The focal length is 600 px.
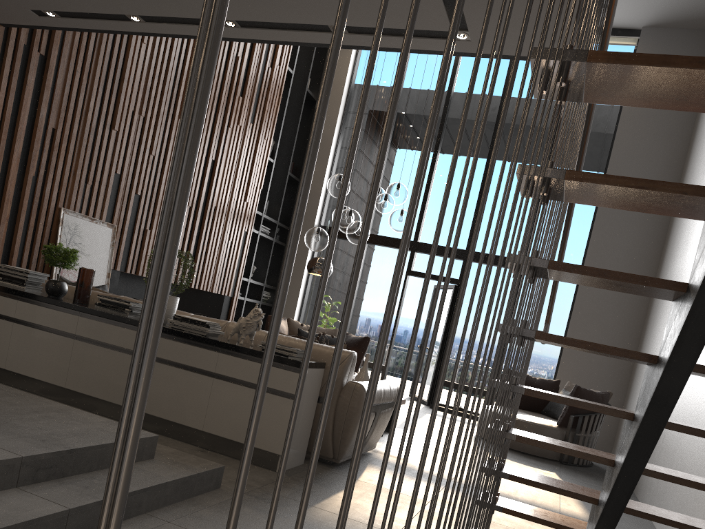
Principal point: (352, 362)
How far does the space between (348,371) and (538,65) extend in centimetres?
300

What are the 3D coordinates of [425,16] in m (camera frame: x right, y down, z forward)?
(0.39, -1.82, 3.17)

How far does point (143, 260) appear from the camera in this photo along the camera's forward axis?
6.71 metres

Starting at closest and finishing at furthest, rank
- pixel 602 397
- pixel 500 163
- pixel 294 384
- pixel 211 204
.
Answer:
pixel 294 384, pixel 602 397, pixel 211 204, pixel 500 163

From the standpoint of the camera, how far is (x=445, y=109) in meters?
9.50

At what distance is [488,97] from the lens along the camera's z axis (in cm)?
79

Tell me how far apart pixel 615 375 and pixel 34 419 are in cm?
771

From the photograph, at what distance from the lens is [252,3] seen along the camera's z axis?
3.44 m

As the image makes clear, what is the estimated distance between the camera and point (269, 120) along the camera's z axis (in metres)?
8.47

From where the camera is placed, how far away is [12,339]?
173 inches

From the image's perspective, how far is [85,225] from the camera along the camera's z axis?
5817 mm

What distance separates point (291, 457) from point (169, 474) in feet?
3.76

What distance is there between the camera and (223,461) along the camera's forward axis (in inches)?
144

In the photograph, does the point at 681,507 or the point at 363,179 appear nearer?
the point at 681,507

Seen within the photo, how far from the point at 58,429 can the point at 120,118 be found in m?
4.38

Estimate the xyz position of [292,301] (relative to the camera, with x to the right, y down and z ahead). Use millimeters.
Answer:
(-1013, -1030, 10132)

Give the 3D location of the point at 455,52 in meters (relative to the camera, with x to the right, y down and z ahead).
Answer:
(0.59, -1.79, 3.48)

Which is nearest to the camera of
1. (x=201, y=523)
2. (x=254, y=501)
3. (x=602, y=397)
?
(x=201, y=523)

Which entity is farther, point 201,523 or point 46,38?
point 46,38

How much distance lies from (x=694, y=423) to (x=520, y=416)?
2795 mm

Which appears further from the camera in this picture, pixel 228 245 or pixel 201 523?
pixel 228 245

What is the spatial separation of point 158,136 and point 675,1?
6.74m

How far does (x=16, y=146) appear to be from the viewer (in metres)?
4.97
